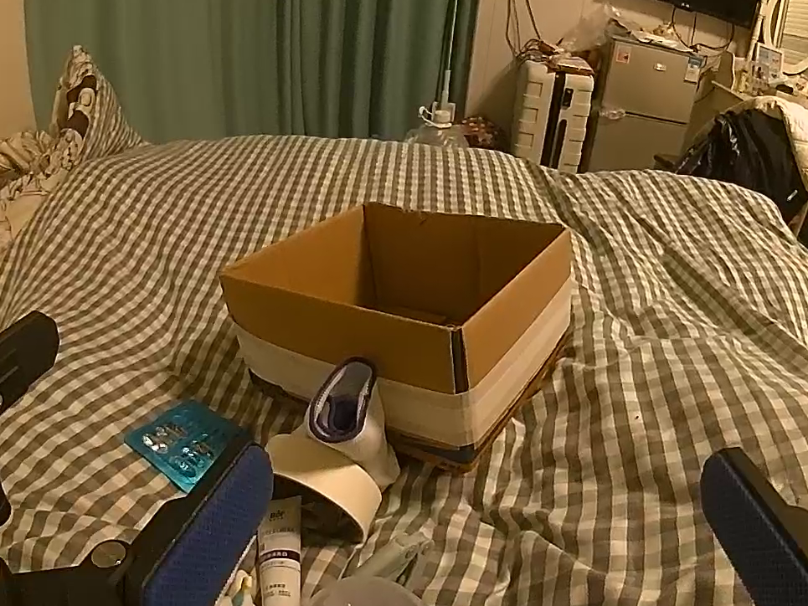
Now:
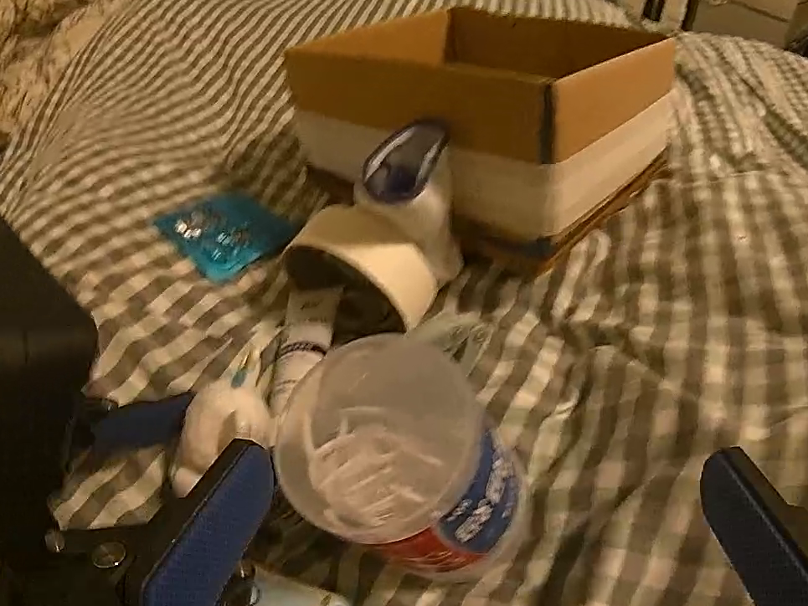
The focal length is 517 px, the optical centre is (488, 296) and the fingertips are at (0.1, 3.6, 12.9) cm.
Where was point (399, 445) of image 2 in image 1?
out of view
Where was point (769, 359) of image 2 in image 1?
[663, 527]
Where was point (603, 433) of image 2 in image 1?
out of view
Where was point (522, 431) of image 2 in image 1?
out of view
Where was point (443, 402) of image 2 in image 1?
out of view
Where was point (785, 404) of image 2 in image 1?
[677, 566]
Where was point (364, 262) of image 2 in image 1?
[320, 488]
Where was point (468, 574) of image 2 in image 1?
out of view
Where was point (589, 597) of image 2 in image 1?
out of view
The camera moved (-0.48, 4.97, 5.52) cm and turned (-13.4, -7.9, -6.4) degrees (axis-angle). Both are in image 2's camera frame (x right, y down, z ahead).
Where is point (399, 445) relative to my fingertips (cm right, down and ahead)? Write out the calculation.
Same point in image 1: out of view, so can't triangulate
Estimated depth: about 14.0 cm
Right of the camera: about -2.5 cm
Down from the camera: about 4.2 cm
From the fingertips = (right, down, depth) - fingertips = (-2.5, 4.2, 14.0) - (0.1, 3.6, 12.9) = (-2.6, 0.6, 1.1) cm
Is that point where the fingertips would close? maybe
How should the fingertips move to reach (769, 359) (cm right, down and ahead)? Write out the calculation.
Same point in image 1: (663, 527)
Lens distortion: too large to triangulate
Estimated depth: about 19.9 cm
Right of the camera: about 12.2 cm
Down from the camera: about 2.7 cm
From the fingertips = (right, down, depth) - fingertips = (12.2, 2.7, 19.9) - (0.1, 3.6, 12.9) = (12.1, -0.9, 7.0) cm
Is that point where the fingertips would close? no
